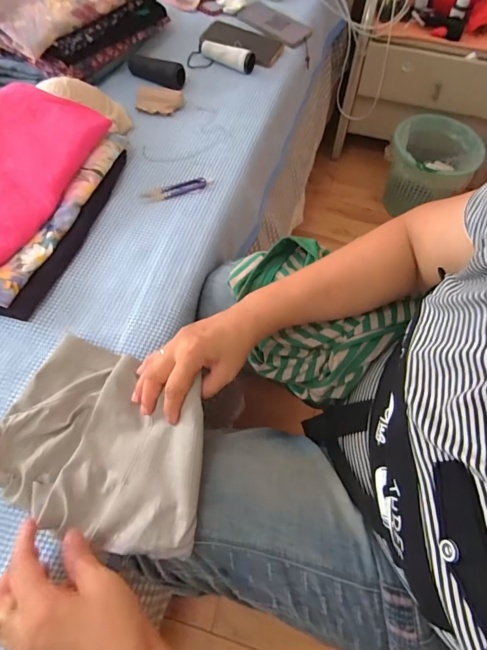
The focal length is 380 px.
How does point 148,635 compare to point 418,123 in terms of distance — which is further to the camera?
point 418,123

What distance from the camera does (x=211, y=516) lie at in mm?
392

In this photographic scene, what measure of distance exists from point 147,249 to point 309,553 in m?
0.423

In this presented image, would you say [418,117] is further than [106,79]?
Yes

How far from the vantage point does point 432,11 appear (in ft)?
3.151

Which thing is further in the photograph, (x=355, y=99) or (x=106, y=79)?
(x=355, y=99)

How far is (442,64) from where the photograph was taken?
3.102ft

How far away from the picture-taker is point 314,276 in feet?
1.363

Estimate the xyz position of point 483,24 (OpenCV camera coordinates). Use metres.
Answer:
(0.643, -0.804, 0.931)

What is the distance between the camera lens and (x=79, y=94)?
0.594 metres

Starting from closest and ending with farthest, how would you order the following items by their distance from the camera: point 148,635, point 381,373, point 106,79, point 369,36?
point 148,635 → point 381,373 → point 106,79 → point 369,36

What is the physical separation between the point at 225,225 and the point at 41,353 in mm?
315

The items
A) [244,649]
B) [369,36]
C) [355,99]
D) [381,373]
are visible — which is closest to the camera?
[381,373]

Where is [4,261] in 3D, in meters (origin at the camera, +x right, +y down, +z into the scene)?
(-0.288, -0.079, 0.483)

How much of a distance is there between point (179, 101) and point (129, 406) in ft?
1.755

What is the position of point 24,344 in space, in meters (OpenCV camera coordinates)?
(-0.259, 0.021, 0.479)

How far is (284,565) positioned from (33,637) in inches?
8.25

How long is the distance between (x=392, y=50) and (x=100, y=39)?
749mm

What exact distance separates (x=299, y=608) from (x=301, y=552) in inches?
2.45

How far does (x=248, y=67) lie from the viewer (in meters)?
0.719

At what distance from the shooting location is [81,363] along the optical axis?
0.454 meters

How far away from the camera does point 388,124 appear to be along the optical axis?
1135 mm

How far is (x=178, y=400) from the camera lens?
390mm
